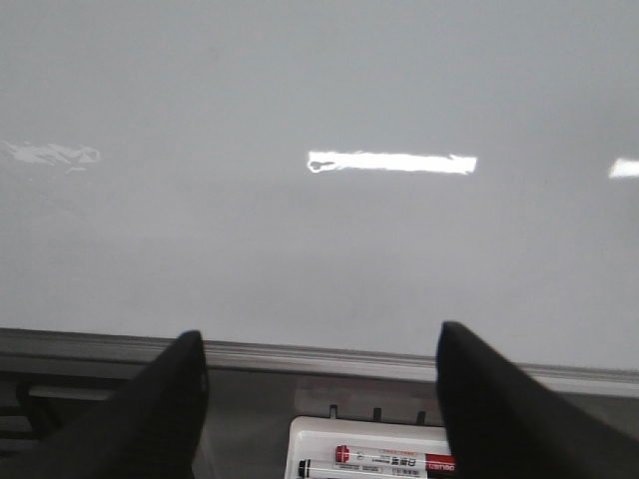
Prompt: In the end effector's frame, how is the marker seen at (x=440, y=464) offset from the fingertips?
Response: Right: 106 millimeters, down: 276 millimeters, forward: 233 millimeters

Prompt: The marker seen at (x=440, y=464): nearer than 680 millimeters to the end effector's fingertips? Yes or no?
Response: Yes

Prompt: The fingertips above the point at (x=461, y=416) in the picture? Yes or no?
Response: Yes

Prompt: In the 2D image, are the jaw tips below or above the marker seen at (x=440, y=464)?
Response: Above

